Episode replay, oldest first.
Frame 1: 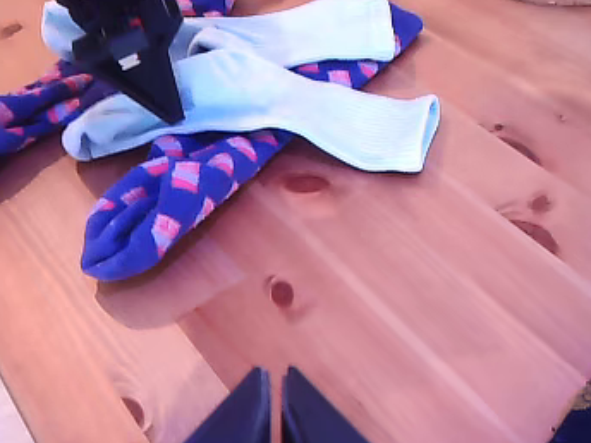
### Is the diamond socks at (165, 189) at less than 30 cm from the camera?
No.

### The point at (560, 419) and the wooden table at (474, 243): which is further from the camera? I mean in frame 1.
That's the wooden table at (474, 243).

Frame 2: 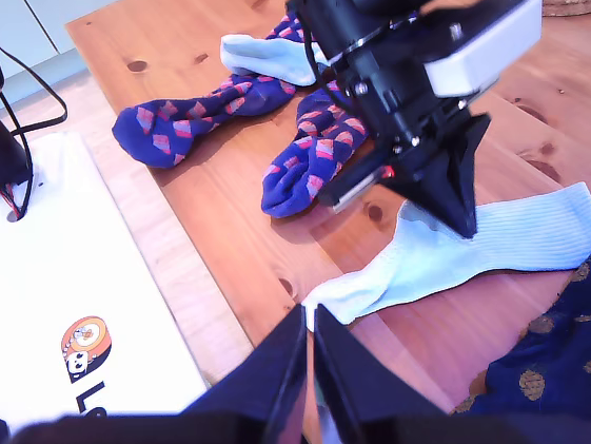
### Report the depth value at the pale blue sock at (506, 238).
It's 35.6 cm away.

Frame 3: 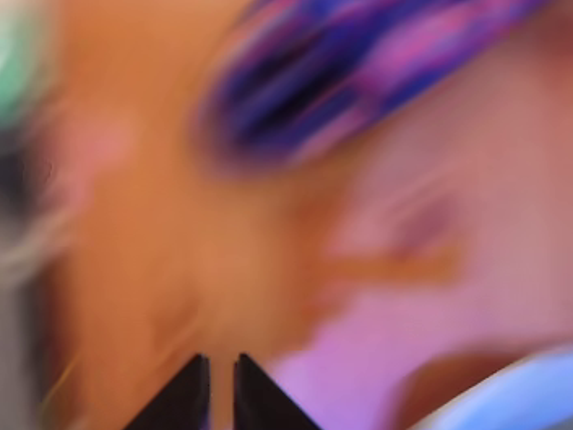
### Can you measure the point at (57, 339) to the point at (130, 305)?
Looks like 3.1 cm.

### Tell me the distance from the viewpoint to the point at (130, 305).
The depth is 27.7 cm.

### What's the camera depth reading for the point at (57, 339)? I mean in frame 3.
That's 27.5 cm.

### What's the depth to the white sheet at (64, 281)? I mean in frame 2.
That's 39.0 cm.

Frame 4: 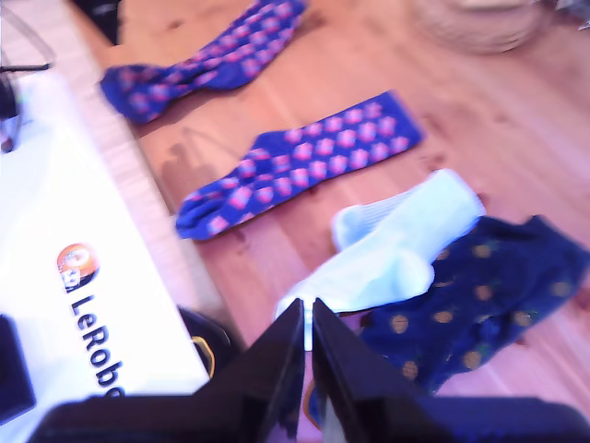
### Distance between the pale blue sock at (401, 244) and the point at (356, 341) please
It comes to 30.6 cm.

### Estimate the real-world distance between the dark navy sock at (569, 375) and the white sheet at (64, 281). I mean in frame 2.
Just about 36.3 cm.

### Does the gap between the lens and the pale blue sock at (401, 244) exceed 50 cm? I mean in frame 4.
No.

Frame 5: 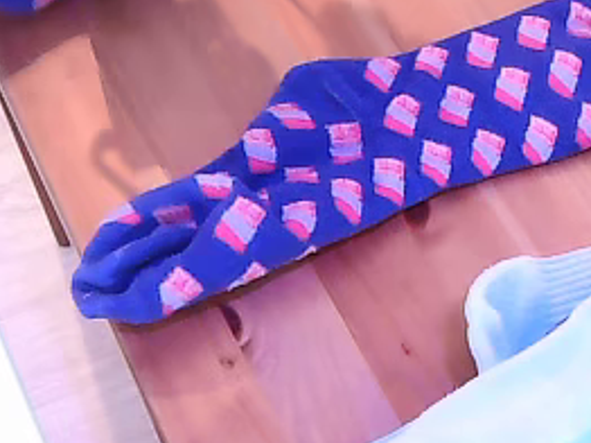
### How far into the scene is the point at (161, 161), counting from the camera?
Estimated at 46.9 cm.

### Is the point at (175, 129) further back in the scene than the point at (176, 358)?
Yes.

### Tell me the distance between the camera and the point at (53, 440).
120.4 cm or so.

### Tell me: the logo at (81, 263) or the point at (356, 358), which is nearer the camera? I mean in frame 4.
The point at (356, 358) is closer to the camera.

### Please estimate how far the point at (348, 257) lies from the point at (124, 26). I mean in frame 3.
Somewhere around 12.6 cm.

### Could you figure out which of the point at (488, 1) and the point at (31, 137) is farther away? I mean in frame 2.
The point at (31, 137) is deeper.

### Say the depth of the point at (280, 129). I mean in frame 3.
Depth: 26.7 cm.

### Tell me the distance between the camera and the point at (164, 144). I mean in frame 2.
Around 46.9 cm.

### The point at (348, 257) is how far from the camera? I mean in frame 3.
Its depth is about 28.4 cm.

